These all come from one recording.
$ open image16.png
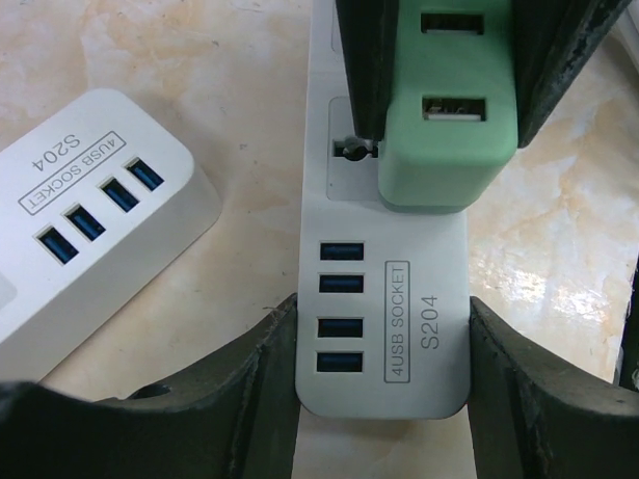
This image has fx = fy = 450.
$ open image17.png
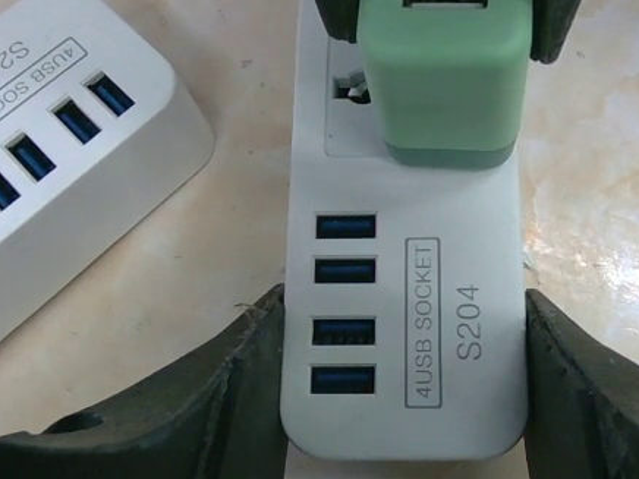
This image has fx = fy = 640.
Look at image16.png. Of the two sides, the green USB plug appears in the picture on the right.
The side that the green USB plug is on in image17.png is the right.
